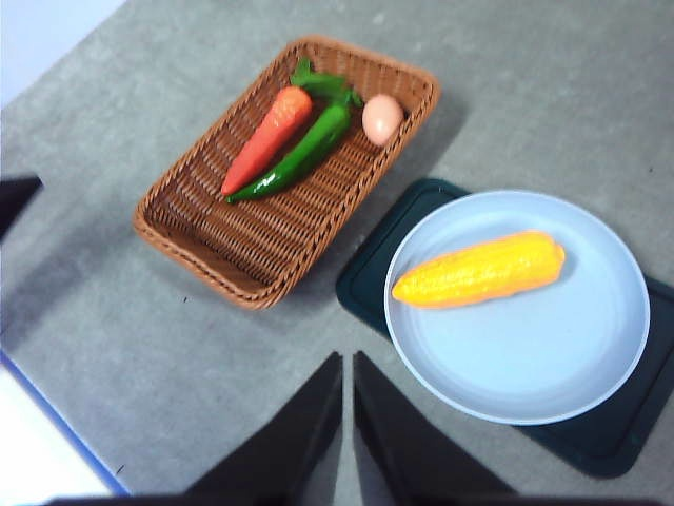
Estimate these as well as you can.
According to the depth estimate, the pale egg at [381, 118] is 47 cm from the camera.
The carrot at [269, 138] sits 51 cm from the camera.
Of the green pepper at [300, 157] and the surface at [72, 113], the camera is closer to the green pepper at [300, 157].
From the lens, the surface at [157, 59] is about 69 cm away.
